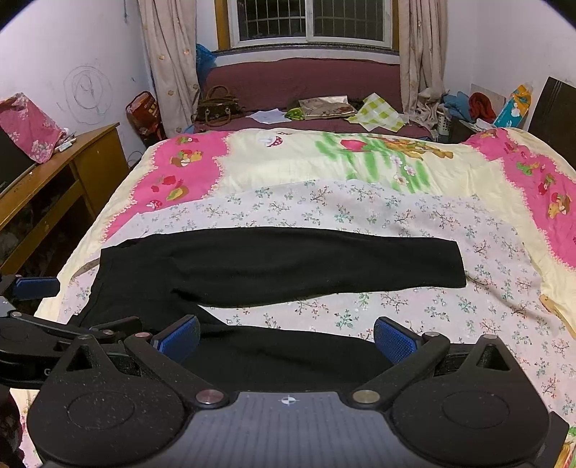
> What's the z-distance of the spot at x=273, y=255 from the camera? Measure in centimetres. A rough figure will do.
Roughly 52 centimetres.
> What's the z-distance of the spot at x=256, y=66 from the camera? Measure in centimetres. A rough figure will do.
Roughly 162 centimetres.
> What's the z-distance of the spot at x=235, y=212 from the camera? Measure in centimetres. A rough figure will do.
Roughly 64 centimetres.
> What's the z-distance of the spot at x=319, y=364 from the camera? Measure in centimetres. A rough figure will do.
Roughly 36 centimetres.
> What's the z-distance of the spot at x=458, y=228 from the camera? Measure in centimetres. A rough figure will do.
Roughly 54 centimetres.
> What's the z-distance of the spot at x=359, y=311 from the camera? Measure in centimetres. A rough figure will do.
Roughly 44 centimetres.
